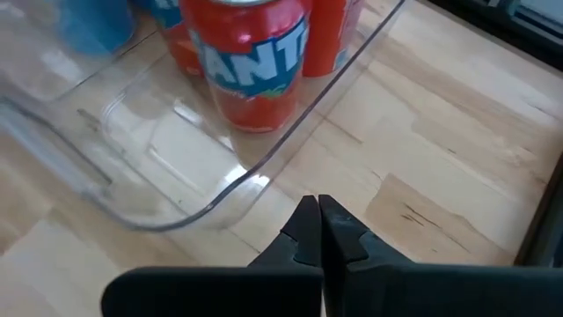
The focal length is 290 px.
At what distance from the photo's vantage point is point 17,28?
26.7 cm

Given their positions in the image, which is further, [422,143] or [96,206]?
[422,143]

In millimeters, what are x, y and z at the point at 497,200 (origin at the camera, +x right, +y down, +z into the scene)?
(164, 30, 220)

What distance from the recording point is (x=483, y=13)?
0.27 metres

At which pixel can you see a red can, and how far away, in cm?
(253, 62), 15.6 cm

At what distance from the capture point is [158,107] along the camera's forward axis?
9.53 inches

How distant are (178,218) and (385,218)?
0.506 feet

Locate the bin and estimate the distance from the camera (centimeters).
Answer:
[221,198], 21.7 centimeters

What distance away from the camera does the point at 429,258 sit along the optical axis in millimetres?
205

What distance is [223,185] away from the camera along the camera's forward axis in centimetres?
22.1

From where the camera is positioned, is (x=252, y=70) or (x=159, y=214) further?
(x=159, y=214)

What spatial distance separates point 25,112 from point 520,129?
417 millimetres

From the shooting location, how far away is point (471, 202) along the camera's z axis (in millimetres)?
219

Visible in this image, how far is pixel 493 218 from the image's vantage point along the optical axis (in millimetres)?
215

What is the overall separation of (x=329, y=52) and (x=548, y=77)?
0.21m

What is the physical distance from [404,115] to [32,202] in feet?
0.99

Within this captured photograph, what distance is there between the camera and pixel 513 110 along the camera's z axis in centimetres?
24.7

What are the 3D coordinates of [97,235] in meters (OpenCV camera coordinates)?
(-0.137, 0.054, 0.206)

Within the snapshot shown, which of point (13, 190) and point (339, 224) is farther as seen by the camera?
point (13, 190)
